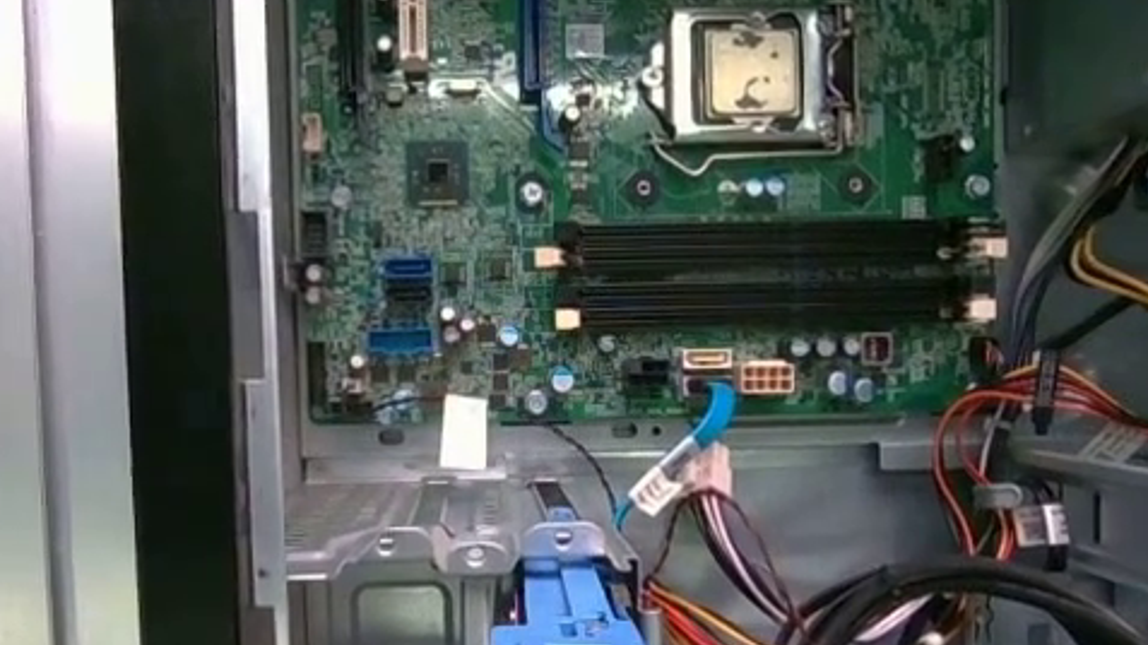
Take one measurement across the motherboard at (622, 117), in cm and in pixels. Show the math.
True size: about 24.4 cm
Edges: (299, 117), (995, 117)
Size in the image = 995 - 299 = 696 px
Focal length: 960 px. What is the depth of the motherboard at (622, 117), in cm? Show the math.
Distance from the camera = focal length * true size / size in the image = 960 * 24.4 / 696 = 33.7 cm
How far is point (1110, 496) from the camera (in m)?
0.280
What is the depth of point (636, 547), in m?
0.350
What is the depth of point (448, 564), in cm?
19.6
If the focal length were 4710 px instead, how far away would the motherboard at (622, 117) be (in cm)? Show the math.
Distance from the camera = focal length * true size / size in the image = 4710 * 24.4 / 696 = 165.1 cm
